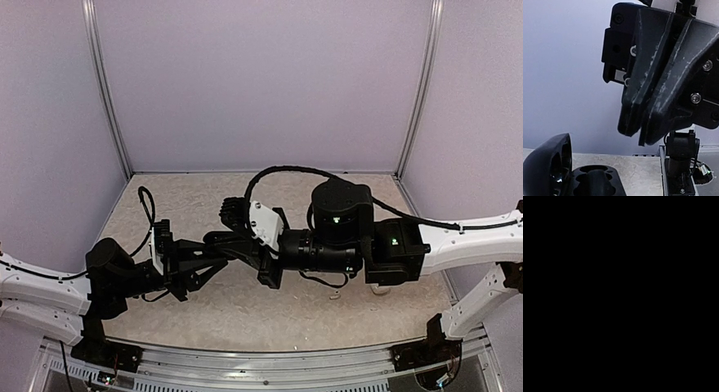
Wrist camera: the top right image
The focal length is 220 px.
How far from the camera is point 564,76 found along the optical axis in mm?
785

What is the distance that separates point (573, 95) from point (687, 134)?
0.444 metres

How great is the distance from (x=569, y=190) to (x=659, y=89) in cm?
5.5

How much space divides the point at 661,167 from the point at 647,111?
633 millimetres

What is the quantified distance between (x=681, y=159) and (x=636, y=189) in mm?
144

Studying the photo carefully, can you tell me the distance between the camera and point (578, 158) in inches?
28.07

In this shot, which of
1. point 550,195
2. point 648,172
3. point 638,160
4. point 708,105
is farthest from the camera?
point 638,160

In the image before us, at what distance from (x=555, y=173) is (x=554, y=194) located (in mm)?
12

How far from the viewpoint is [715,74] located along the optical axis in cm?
13.7

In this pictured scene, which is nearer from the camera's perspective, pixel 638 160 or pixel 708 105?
pixel 708 105

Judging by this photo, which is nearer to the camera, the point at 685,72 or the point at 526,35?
the point at 685,72

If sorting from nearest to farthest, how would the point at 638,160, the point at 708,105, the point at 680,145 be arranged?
1. the point at 708,105
2. the point at 680,145
3. the point at 638,160

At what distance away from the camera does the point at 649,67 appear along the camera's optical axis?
87 millimetres

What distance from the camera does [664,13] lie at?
0.116 meters

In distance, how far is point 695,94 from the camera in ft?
0.431

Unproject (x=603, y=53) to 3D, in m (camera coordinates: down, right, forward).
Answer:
(-0.033, -0.013, 0.160)

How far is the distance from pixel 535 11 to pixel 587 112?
0.442 m

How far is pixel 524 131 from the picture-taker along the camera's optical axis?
852 millimetres

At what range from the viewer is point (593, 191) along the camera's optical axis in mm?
84

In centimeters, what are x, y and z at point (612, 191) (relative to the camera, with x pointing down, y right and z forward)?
(4.0, -0.3, 8.7)

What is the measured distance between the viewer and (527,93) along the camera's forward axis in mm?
815

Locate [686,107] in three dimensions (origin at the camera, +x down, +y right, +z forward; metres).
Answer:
(0.006, 0.041, 0.133)

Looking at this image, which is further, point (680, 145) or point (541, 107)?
point (541, 107)
